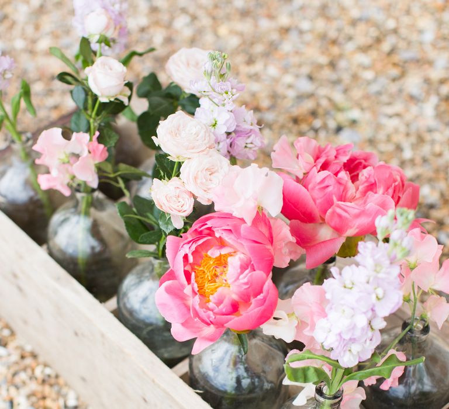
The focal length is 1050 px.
How far is the green leaf @ column 382, row 368 from where the picture was taken?
84.8 centimeters from the camera.
Of the purple flower cluster @ column 362, row 300 and the white rose @ column 183, row 137, which lies nearer to the camera?
Closer: the purple flower cluster
How far into the scene is the spot at column 221, row 134, counting from the camera?
91.4 centimeters from the camera.
Estimate how far from the lens the spot at column 114, row 17 is.
About 109.1 centimeters.
Quick check: how far is the purple flower cluster @ column 362, row 300 from the white rose @ column 183, row 137?
Best guess: 22.2 centimeters.
Estimate the distance from the camera to the spot at column 377, row 294.
It's roughly 73.8 centimeters from the lens.
